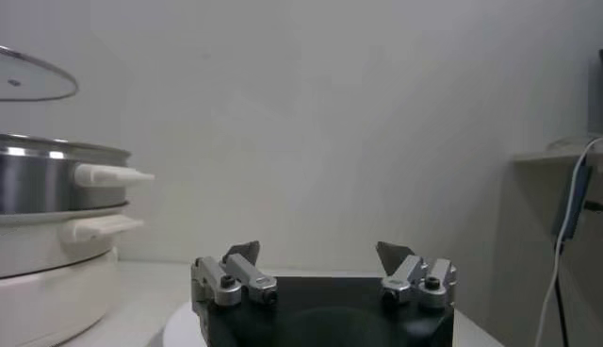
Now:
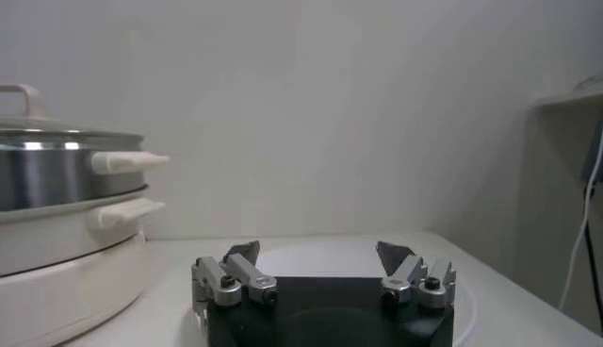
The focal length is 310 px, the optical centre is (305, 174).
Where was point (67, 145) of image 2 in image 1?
[52, 154]
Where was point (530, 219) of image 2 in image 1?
[505, 269]
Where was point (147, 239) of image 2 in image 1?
[119, 259]
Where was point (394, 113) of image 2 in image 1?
[379, 155]
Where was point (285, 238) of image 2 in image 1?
[261, 269]
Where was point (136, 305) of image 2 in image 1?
[97, 327]
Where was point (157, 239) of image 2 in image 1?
[129, 259]
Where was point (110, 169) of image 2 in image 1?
[93, 181]
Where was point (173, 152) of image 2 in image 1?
[159, 171]
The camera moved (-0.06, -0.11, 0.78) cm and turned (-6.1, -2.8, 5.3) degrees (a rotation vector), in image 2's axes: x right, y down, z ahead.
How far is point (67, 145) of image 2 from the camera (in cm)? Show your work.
Match in image 1: (52, 154)
Lens distortion: small
With the camera's turn undone = (52, 154) rotated by (6.1, 2.8, -5.3) degrees = (72, 144)
Shift in x = 72 - 67 = 5 px, too small to triangulate
Depth by eye: about 31.1 cm
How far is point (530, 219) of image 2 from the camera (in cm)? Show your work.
Match in image 1: (505, 269)
Lens distortion: small
With the camera's turn undone = (505, 269) rotated by (6.1, 2.8, -5.3) degrees = (529, 217)
Shift in y = 217 - 219 = -2 px, too small to triangulate
Depth by eye: about 77.2 cm
